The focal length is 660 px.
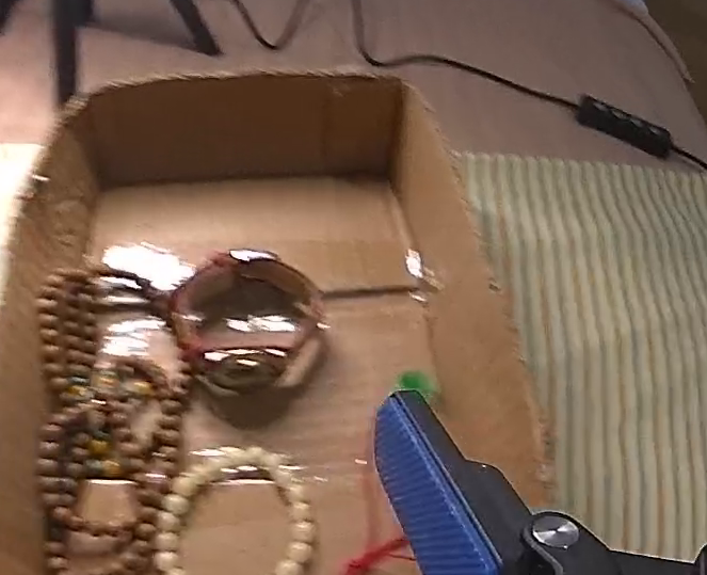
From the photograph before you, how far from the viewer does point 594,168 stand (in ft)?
1.20

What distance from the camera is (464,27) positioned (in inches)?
17.68

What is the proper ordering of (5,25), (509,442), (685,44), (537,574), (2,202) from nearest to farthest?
1. (537,574)
2. (509,442)
3. (2,202)
4. (5,25)
5. (685,44)

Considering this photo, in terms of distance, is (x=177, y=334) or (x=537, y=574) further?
(x=177, y=334)

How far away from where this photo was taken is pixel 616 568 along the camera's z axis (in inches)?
3.04

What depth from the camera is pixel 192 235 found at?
30.3 centimetres

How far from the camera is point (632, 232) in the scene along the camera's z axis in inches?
13.21

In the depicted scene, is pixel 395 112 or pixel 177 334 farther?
pixel 395 112

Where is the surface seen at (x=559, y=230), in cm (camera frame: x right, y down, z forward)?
(10.9, -2.7, 33.1)

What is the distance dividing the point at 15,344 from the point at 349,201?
0.18m

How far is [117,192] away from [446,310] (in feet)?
0.57

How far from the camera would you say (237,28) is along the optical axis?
1.405ft

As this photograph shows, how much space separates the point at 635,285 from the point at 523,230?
66mm

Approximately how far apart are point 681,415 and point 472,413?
0.378 ft

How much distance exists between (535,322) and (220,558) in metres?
0.17

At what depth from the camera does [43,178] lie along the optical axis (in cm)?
24.8

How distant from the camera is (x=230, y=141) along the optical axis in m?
0.31

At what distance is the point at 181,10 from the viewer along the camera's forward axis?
1.267 feet

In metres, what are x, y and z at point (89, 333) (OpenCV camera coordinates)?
(-0.110, 0.021, 0.259)

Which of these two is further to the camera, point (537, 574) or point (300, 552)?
point (300, 552)

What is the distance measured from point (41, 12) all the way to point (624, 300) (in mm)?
453

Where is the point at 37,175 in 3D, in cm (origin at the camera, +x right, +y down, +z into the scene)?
(-12.8, -4.6, 24.4)

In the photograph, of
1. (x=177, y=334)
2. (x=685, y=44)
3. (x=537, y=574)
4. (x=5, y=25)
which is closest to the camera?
(x=537, y=574)
